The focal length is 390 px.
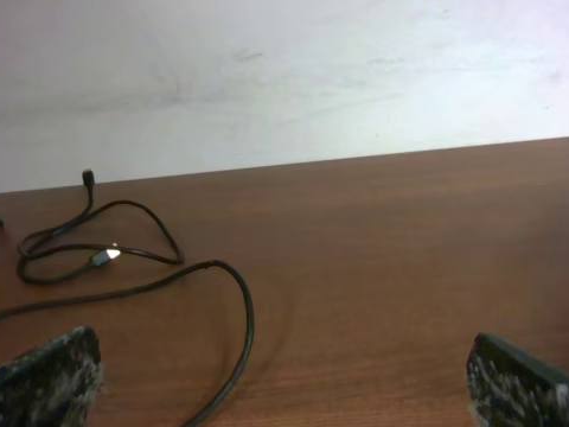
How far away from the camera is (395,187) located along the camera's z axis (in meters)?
0.52

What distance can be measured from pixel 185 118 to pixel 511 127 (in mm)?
515

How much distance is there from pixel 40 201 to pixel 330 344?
0.53 meters

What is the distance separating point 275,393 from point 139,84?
0.48 meters

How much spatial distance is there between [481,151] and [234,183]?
0.39 meters

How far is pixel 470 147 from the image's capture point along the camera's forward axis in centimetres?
61.1

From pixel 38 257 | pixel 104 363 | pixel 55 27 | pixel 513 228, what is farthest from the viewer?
pixel 55 27

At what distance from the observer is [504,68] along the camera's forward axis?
1.839 feet

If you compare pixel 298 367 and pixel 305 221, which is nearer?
pixel 298 367

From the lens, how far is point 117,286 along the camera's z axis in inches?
15.77

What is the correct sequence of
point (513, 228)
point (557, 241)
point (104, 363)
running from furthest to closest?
1. point (513, 228)
2. point (557, 241)
3. point (104, 363)

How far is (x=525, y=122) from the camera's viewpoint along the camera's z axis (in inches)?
23.65

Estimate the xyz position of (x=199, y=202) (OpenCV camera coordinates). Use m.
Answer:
(-0.120, -0.016, 0.548)

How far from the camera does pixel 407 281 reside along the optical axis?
1.184 ft

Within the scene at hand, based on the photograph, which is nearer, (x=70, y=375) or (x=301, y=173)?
(x=70, y=375)

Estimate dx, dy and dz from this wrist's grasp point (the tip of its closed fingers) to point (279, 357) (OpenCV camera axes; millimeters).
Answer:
(-5, 79, 206)

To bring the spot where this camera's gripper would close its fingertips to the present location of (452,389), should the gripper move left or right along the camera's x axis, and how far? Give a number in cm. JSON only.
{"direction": "right", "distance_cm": 11.5}

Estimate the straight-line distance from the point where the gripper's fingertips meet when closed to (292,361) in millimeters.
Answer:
218

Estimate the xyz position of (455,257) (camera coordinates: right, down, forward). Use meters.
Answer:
(0.172, 0.045, 0.382)

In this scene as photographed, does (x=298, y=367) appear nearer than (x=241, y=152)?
Yes

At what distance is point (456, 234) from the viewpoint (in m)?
0.42

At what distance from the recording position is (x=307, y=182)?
56.5cm

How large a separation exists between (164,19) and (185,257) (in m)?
0.33

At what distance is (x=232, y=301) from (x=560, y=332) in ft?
0.89

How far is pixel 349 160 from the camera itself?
2.025ft

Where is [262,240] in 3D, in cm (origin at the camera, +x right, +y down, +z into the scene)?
(-2.5, 3.1, 44.7)

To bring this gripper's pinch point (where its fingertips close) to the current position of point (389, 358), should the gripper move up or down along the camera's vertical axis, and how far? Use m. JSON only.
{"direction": "down", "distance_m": 0.076}
